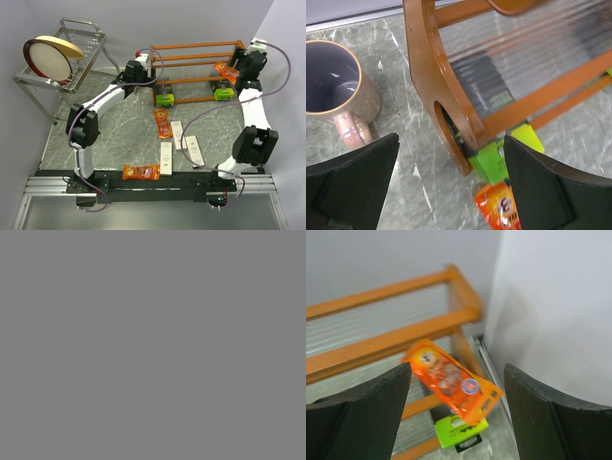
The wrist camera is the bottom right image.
**Ignoring left-right and up-down, how far ahead of the fingers along the tool axis is the lime-green pack located at (461,429)? Tell me briefly.**
2.4 centimetres from the fingertips.

